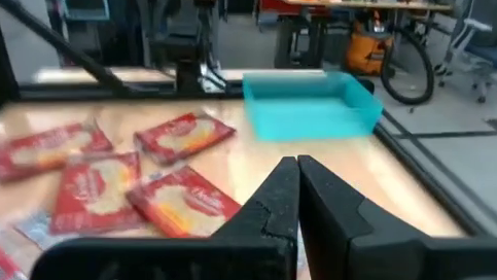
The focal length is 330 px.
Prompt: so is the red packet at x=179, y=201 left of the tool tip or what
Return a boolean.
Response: True

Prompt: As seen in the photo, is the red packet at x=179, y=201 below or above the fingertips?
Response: The red packet at x=179, y=201 appears below the fingertips in the photo.

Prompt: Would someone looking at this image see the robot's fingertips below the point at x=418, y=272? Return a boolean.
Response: False.

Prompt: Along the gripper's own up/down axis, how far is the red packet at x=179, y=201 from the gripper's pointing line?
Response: 17.2cm down relative to the gripper axis.

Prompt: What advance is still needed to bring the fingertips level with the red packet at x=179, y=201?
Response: The red packet at x=179, y=201: 22.1cm.

